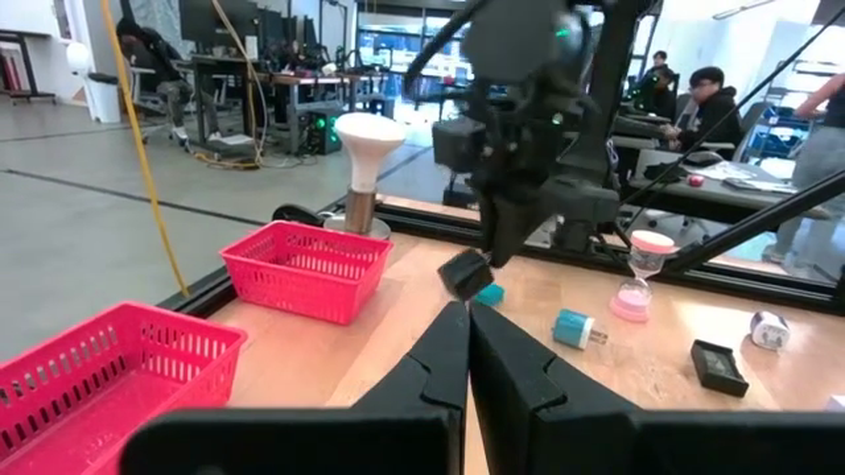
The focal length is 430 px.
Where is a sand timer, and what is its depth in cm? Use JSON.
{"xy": [652, 246], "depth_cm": 46.2}
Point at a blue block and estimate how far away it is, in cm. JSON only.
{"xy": [497, 294], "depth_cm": 49.6}
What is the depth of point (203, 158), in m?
3.923
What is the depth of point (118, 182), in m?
3.231
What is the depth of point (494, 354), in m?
0.078
